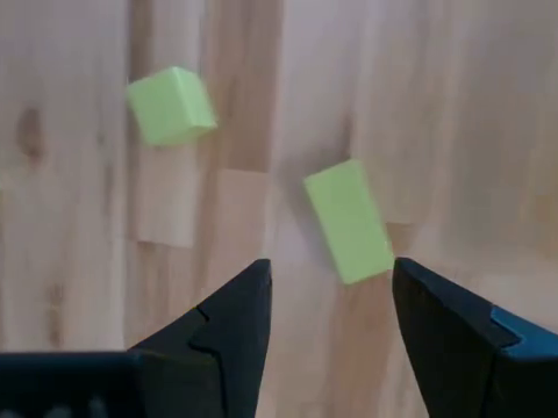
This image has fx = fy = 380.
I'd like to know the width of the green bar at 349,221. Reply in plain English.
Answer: Around 3.1 centimetres, I'd say.
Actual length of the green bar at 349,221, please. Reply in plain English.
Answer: About 6.1 centimetres.
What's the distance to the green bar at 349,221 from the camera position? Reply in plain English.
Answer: The green bar at 349,221 sits about 19.5 centimetres away.
